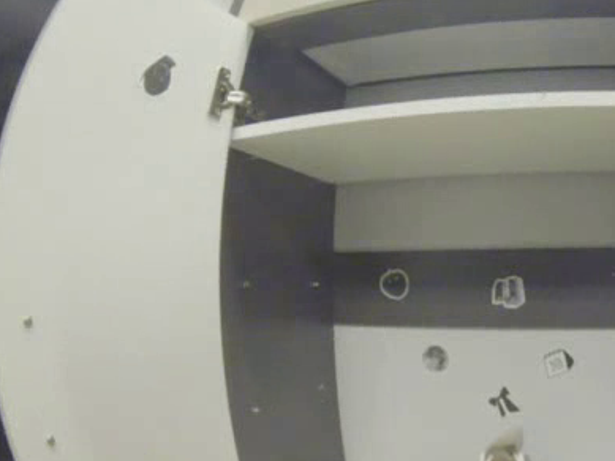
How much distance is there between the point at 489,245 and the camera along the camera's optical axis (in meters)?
0.65

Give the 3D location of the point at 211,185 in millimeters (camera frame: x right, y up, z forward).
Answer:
(-103, 52, 518)

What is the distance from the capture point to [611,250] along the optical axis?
0.56 m

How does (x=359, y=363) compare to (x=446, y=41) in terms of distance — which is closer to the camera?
(x=446, y=41)

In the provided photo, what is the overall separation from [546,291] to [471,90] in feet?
1.13

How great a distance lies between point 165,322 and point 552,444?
51.4 centimetres

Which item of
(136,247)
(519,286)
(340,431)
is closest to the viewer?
(136,247)

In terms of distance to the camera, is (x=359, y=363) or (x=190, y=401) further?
(x=359, y=363)

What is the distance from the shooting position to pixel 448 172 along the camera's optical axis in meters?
0.67

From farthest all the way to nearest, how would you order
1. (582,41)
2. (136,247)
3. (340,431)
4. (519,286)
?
(340,431)
(519,286)
(582,41)
(136,247)

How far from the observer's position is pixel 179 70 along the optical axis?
1.537 ft

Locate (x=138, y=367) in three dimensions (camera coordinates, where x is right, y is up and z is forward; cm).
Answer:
(-15.9, -12.1, 41.6)

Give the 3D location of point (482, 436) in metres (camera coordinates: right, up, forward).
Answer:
(0.222, -0.321, 0.613)

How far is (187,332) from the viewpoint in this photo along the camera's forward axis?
18.78 inches

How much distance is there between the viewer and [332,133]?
1.685 ft

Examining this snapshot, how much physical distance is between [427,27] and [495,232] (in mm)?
322

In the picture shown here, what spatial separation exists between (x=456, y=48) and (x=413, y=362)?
0.48 meters

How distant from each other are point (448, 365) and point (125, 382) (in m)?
0.44

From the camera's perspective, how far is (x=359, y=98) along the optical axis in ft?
2.56

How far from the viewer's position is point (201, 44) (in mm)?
489

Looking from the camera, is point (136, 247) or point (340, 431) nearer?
point (136, 247)

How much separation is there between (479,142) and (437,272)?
0.25m

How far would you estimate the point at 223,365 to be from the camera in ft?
1.70
